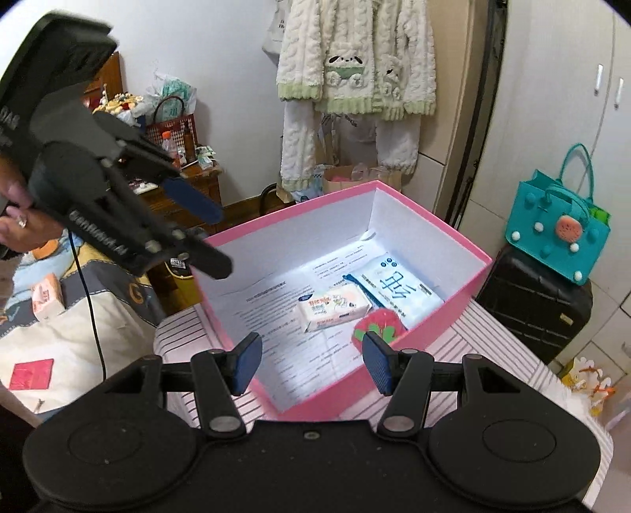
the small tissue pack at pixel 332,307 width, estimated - 0.046 m.
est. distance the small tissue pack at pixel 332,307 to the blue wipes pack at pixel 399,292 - 0.100 m.
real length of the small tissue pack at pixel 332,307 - 0.087 m.
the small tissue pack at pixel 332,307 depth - 0.354 m.
